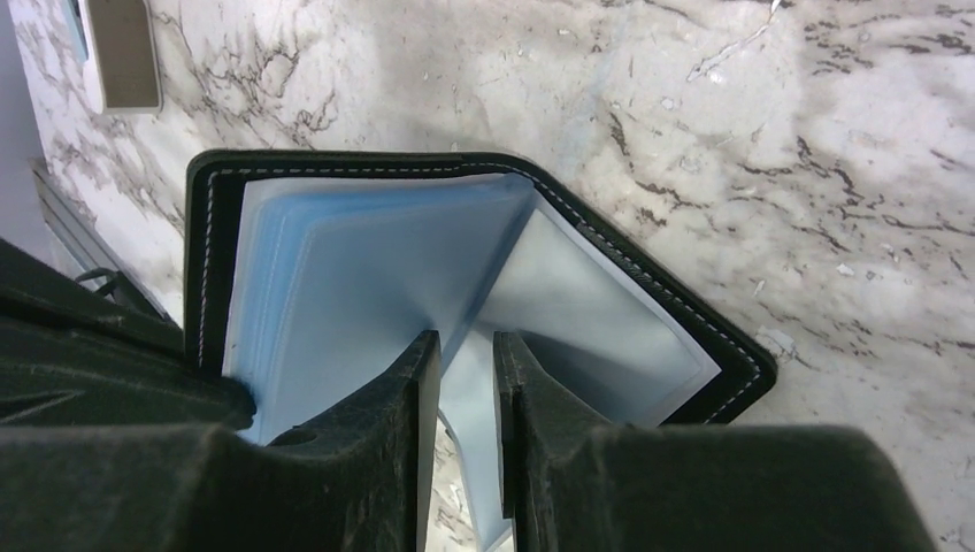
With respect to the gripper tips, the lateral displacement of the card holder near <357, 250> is 2.4 cm left.
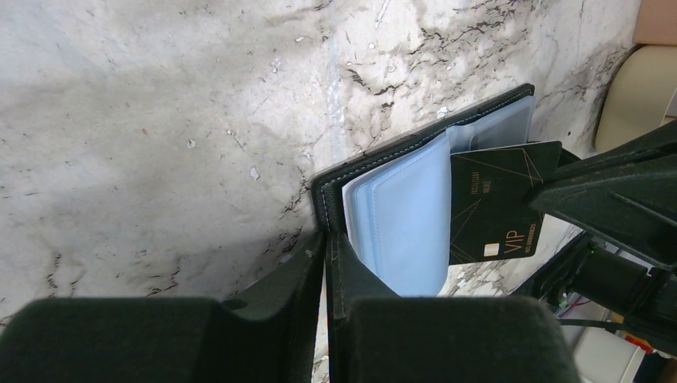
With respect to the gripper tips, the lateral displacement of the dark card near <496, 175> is 8.9 cm right.
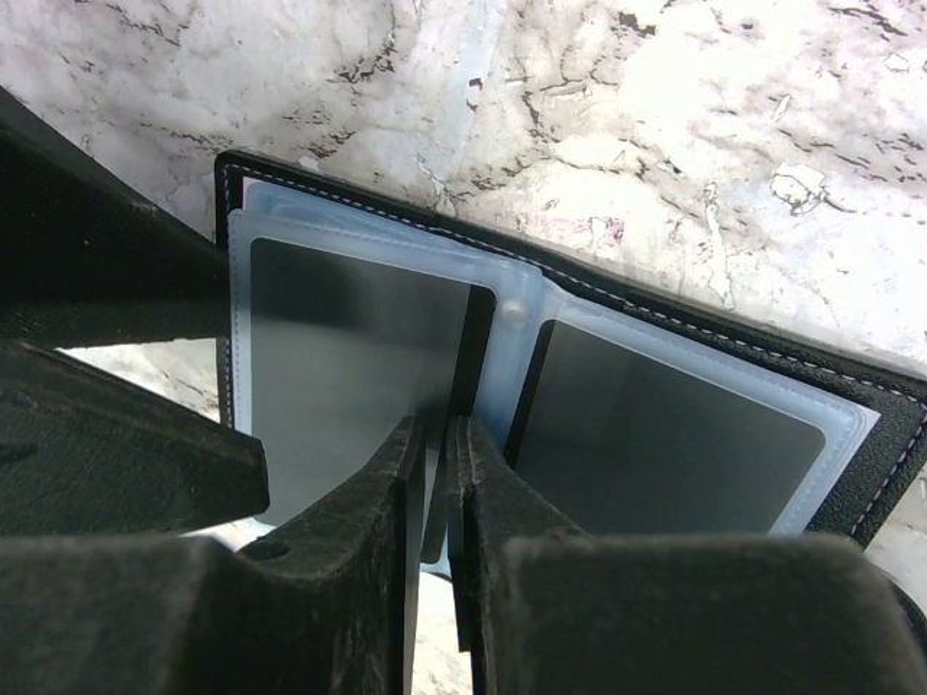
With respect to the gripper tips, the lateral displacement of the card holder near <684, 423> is 4.7 cm right.
